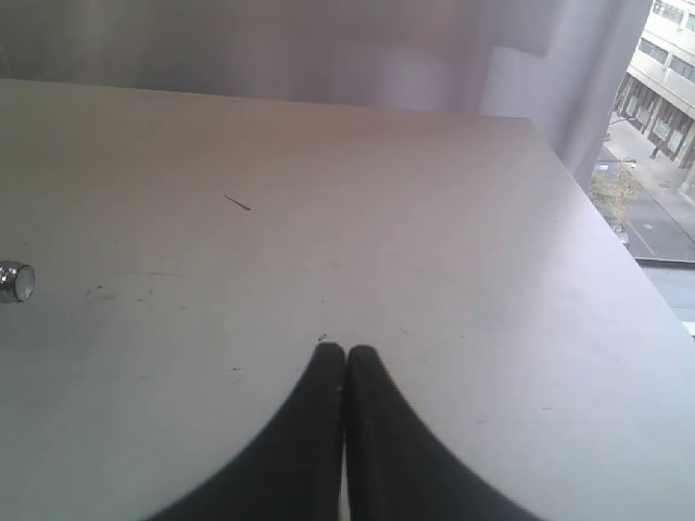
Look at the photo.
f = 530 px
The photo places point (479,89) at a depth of 777 millimetres.
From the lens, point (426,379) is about 358 millimetres away.
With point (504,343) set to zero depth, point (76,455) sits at -98 millimetres.
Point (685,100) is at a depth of 1988 millimetres.
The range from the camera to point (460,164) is 610 millimetres.
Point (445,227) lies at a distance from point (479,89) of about 351 millimetres.
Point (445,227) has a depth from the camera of 509 millimetres.
